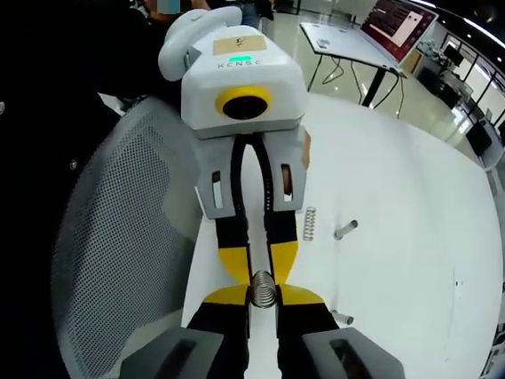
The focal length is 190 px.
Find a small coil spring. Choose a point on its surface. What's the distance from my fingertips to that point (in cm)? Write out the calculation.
Where the fingertips would meet: at (262, 289), depth ≈ 12.5 cm
Small coil spring: at (311, 211), depth ≈ 29.4 cm
Forward = object depth − fingertip depth = 29.4 − 12.5 = 16.9 cm
Right of the fingertips ≈ 8.5 cm
Down from the fingertips ≈ -4.8 cm
Total distance = √(forward² + right² + down²) = √(16.9² + 8.5² + (-4.8)²) = 19.5 cm
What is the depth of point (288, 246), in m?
0.133
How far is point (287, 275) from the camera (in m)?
0.135
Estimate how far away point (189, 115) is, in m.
0.089
